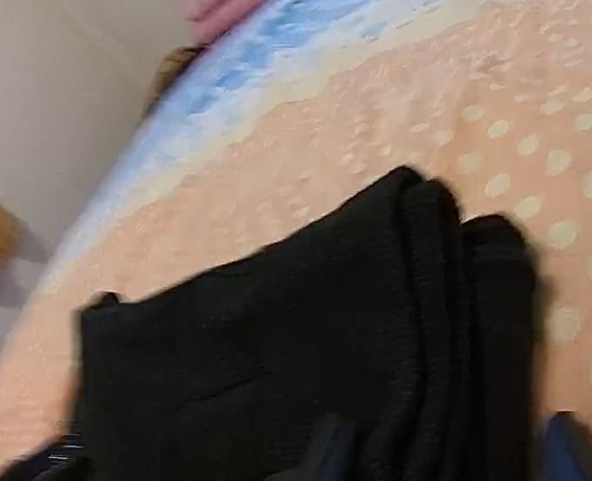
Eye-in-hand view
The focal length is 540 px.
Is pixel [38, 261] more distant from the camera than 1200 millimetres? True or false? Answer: True
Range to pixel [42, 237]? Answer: 1942 millimetres
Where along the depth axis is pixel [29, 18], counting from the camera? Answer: 2100 millimetres
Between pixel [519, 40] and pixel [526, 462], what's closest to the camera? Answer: Pixel [526, 462]
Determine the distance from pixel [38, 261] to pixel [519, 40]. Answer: 1999 millimetres
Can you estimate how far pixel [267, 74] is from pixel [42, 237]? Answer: 1601 millimetres
